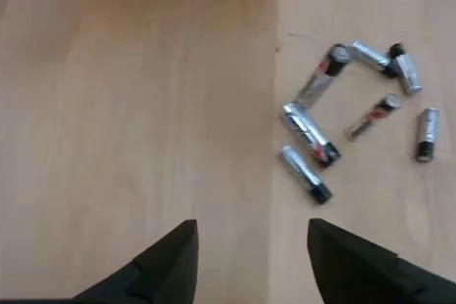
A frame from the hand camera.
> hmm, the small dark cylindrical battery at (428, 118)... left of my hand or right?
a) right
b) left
a) right
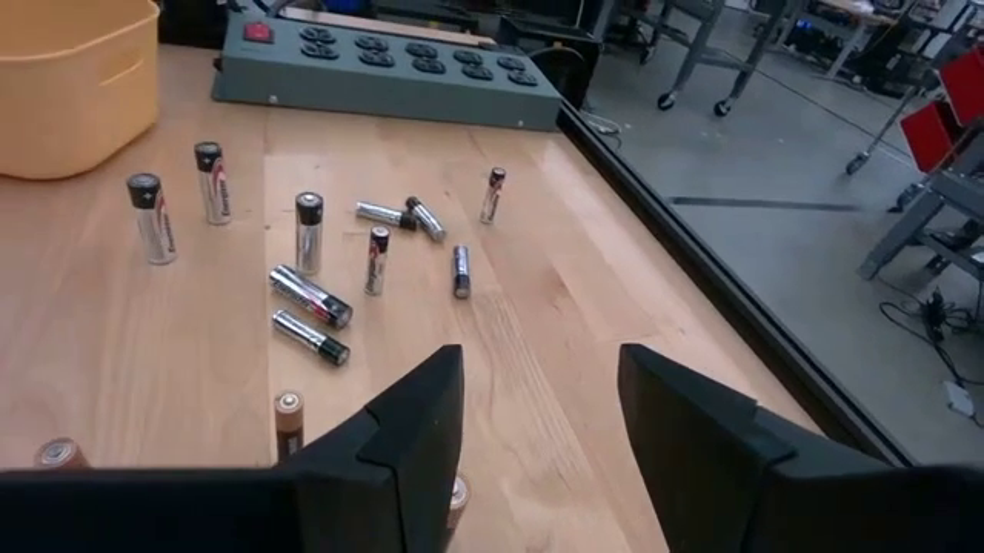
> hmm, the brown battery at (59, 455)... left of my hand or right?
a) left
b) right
a) left
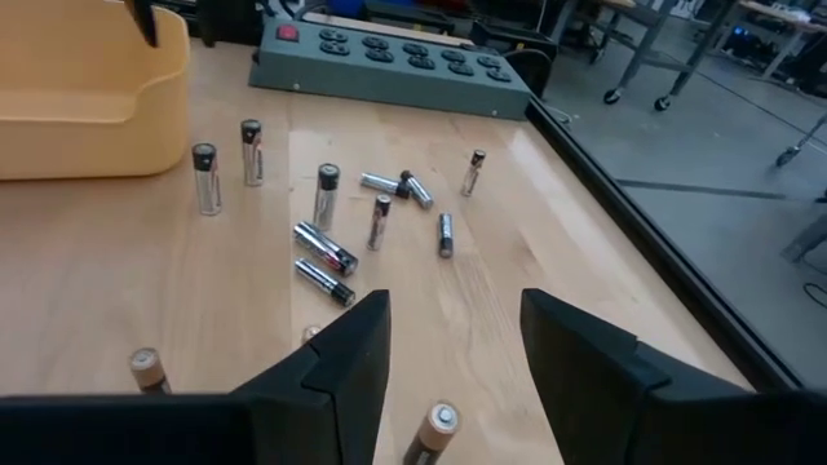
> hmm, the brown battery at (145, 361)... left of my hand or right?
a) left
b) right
a) left
